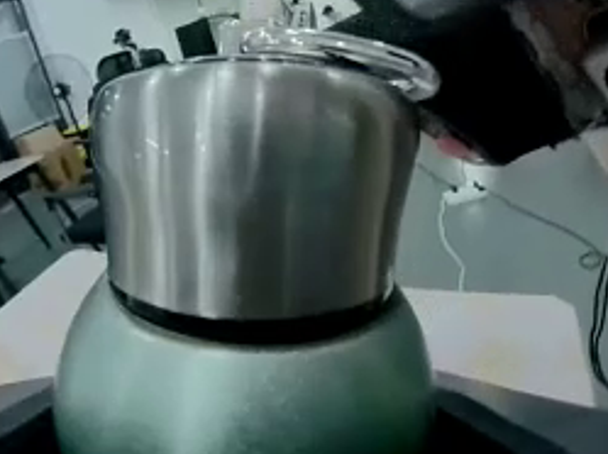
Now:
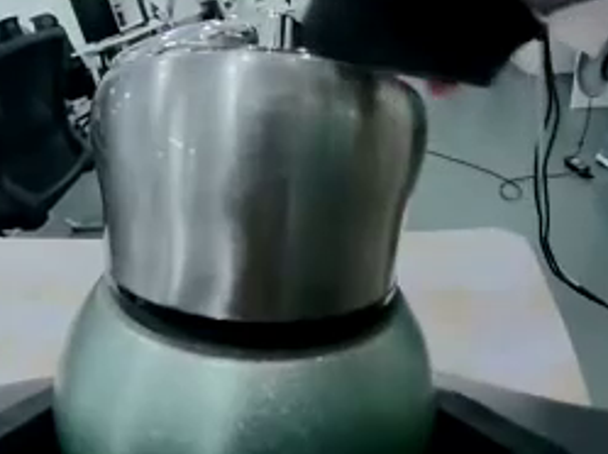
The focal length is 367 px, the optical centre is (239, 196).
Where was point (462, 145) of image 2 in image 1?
[555, 204]
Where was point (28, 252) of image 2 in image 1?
hidden
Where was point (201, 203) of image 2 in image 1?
moved
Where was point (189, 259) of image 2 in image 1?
moved
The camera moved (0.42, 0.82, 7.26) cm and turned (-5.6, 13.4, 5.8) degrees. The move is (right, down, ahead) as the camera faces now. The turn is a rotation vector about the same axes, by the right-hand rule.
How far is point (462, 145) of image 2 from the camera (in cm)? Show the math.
Match in image 1: (555, 204)
Lens distortion: too large to triangulate
Depth by eye ≈ 182.9 cm
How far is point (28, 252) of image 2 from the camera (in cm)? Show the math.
Match in image 1: hidden, so can't triangulate
Depth by eye ≈ 40.3 cm
